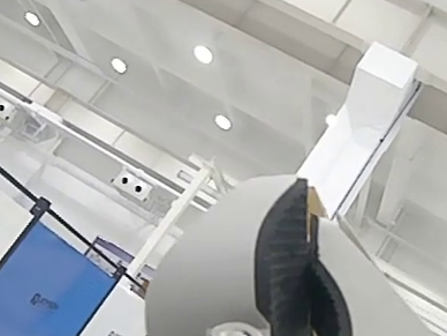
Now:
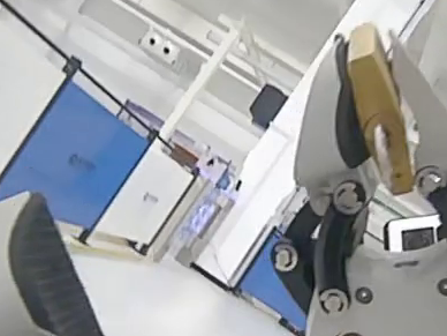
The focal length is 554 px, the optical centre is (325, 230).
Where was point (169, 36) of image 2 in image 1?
[142, 175]
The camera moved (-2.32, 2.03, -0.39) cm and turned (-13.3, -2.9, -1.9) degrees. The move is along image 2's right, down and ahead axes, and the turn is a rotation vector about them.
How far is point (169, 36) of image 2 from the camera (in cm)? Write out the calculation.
Match in image 1: (142, 175)
Lens distortion: small
Without the rotation = (142, 175) rotated by (13.3, 2.9, 1.9) degrees = (168, 36)
Disparity in x = 168 - 169 = -1 px, too small to triangulate
Estimated depth ≈ 726.4 cm
